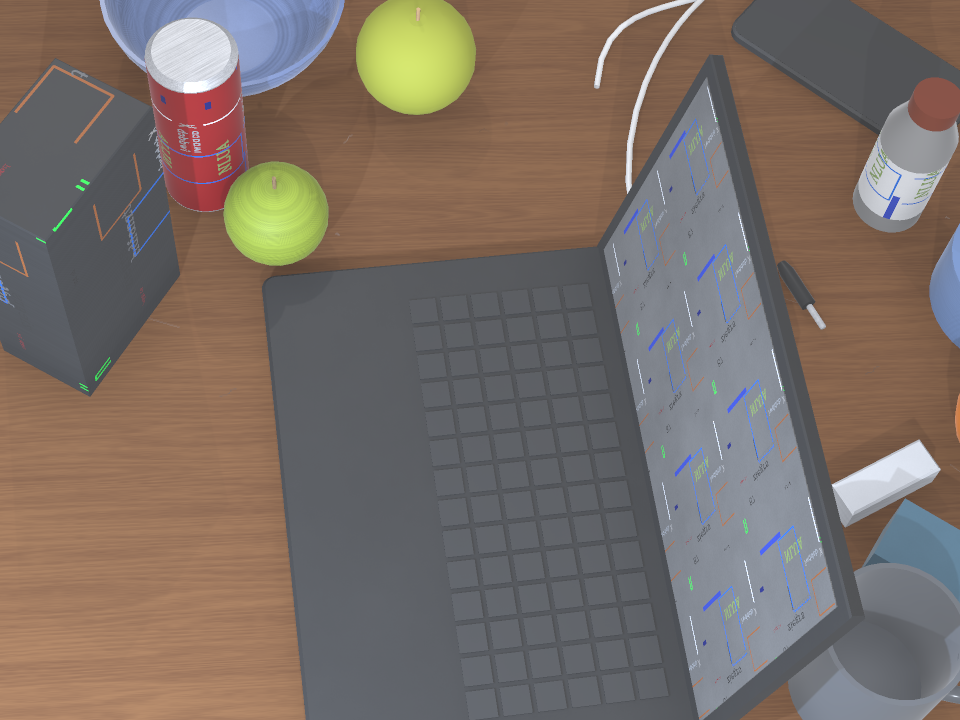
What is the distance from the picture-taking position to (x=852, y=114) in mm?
1188

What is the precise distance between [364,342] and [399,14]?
211 millimetres

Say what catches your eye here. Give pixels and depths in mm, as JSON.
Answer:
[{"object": "block", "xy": [884, 482], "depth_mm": 1046}, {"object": "plug", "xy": [799, 290], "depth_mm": 1117}]

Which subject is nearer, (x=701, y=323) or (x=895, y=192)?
(x=701, y=323)

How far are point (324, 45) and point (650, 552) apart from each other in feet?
1.248

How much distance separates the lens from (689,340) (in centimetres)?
98.3

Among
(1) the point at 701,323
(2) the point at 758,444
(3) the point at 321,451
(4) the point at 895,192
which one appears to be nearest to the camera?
(2) the point at 758,444

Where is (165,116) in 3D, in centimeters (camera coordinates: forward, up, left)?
(103.9, 14.1, 18.2)

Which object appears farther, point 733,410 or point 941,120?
point 941,120

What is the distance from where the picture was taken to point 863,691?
918 mm

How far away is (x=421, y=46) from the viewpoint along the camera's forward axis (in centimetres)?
111.3

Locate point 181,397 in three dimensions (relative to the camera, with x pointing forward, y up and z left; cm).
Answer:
(106.6, -2.2, 17.7)

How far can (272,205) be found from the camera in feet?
3.492

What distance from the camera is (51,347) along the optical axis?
40.38 inches

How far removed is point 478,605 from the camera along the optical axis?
100.4 cm

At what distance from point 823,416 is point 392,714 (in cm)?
32.2

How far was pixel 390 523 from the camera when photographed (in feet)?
3.361

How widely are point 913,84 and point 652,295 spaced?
292mm
